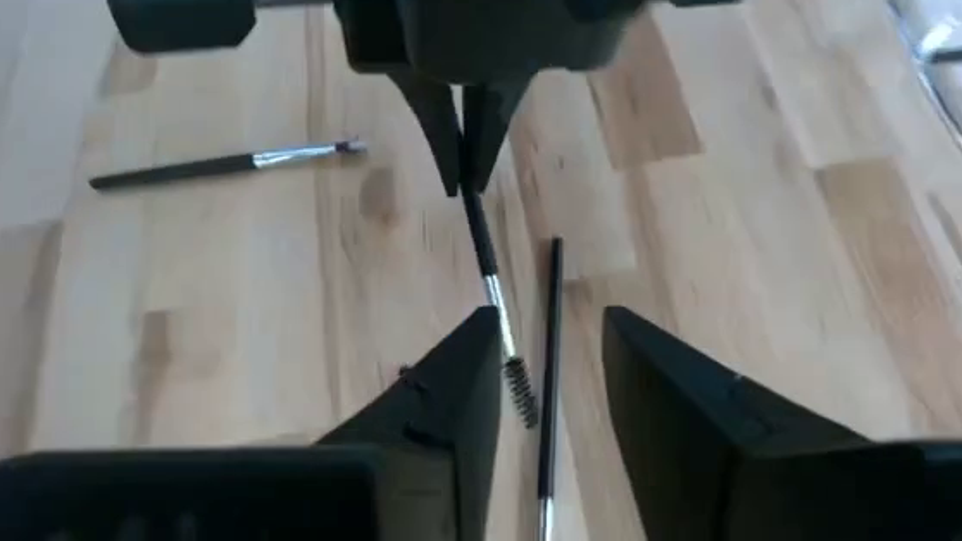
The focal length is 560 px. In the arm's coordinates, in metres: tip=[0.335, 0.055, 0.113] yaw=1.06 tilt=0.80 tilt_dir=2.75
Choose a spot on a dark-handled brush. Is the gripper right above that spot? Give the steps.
Dark-handled brush: at (242, 162)
Going straight down, the gripper lands at: (571, 409)
Gap right in the picture ≈ -0.154 m
Gap up in the picture ≈ 0.115 m
Picture right, in the arm's axes = (cos(yaw), sin(yaw)) = (cos(1.06), sin(1.06)) = (0.489, 0.872)
Picture up, in the arm's axes = (-sin(yaw), cos(yaw)) = (-0.872, 0.489)
Move = gap right · picture right + gap up · picture up = -0.154 · (0.489, 0.872) + 0.115 · (-0.872, 0.489) = (-0.176, -0.078) m
Target = tip + move = (0.335, 0.055) + (-0.176, -0.078) = (0.159, -0.023) m
Distance to move = √((-0.176)² + (-0.078)²) = 0.193 m
Lined up (within 0.02 m)? 0.193 ≥ 0.02, so no
